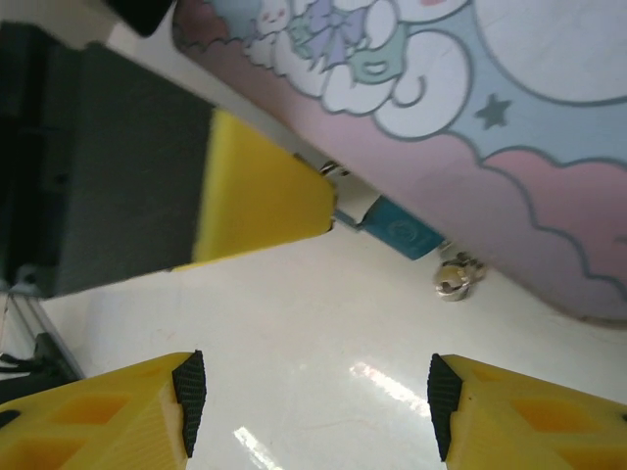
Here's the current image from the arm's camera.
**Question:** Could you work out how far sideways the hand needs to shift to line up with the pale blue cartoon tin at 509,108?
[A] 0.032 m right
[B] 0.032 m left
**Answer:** [A] 0.032 m right

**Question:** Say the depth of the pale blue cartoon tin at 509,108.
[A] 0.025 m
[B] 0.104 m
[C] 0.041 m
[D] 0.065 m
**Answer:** [D] 0.065 m

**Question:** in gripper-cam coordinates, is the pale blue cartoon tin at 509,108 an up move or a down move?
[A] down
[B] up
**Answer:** [B] up

